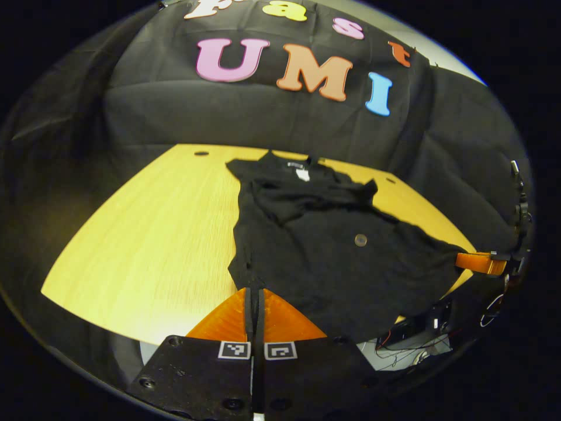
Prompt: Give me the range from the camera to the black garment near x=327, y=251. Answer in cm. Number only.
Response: 26

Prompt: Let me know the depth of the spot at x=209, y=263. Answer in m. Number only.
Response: 0.21

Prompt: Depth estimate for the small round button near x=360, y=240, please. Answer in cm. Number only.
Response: 30

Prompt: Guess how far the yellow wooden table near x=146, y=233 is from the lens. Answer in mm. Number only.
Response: 219

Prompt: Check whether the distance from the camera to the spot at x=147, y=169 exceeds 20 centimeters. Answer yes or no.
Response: yes

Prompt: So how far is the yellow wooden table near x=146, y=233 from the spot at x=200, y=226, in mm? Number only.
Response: 86

